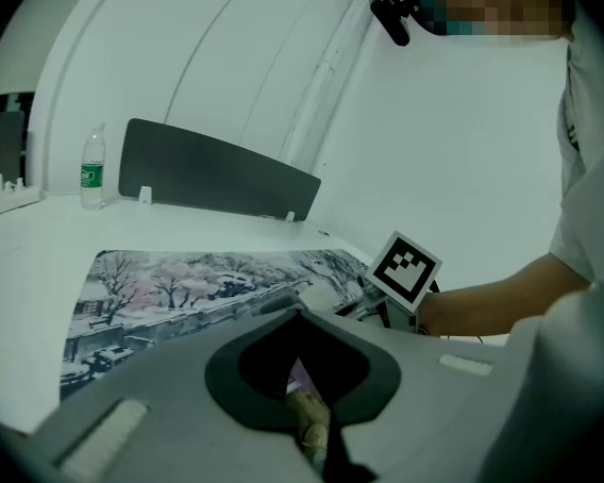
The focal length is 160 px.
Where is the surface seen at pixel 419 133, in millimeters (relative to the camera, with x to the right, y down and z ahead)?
(586, -524, 595)

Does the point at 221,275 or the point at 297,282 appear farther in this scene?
the point at 297,282

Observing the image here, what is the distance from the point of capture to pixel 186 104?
37.5 centimetres

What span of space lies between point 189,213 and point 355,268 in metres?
0.614

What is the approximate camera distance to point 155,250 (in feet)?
0.831

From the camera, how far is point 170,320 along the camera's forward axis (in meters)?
0.164

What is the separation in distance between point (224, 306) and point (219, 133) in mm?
627

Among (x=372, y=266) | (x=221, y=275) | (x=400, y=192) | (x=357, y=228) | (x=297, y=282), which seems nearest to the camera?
(x=372, y=266)

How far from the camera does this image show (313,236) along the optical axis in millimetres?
733

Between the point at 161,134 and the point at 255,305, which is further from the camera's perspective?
the point at 161,134

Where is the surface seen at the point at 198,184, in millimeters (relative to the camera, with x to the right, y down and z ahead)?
(-349, -190, 461)

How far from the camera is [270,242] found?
0.509 metres

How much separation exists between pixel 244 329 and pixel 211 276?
9.42 inches

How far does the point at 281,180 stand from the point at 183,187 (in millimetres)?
377

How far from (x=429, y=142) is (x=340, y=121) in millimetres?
458

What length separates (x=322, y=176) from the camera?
0.805m

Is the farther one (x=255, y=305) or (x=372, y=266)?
(x=255, y=305)

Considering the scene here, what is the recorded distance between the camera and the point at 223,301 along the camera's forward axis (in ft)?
0.776

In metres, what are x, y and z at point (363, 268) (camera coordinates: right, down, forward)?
(0.238, 0.107, 0.603)

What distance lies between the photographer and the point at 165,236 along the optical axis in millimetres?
303

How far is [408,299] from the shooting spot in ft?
0.460

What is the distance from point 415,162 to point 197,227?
3.085 ft

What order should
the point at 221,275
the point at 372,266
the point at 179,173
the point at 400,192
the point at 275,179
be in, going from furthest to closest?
the point at 400,192 > the point at 275,179 > the point at 179,173 > the point at 221,275 > the point at 372,266
